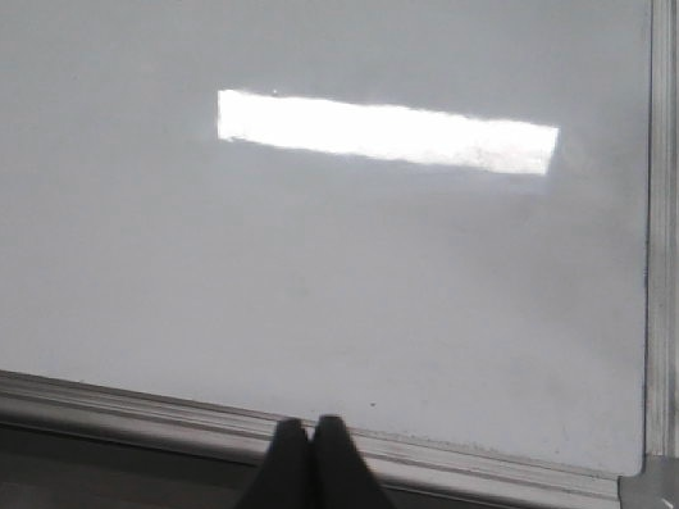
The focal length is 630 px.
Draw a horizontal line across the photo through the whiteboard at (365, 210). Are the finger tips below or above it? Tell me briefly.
The finger tips appear below the whiteboard at (365, 210) in the photo.
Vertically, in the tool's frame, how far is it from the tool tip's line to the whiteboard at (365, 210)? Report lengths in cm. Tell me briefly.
Estimate: 0.4 centimeters up.
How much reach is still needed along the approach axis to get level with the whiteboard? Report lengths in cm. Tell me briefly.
The whiteboard is 19.3 centimeters ahead.
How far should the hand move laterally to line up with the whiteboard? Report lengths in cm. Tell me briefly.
Probably 2.9 centimeters right.
